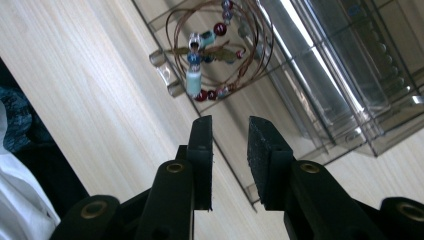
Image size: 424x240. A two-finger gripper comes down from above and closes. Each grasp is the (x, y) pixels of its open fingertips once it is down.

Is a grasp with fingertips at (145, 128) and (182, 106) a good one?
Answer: No

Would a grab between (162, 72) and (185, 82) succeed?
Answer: No

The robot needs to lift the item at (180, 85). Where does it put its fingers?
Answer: [[155, 89], [192, 67]]

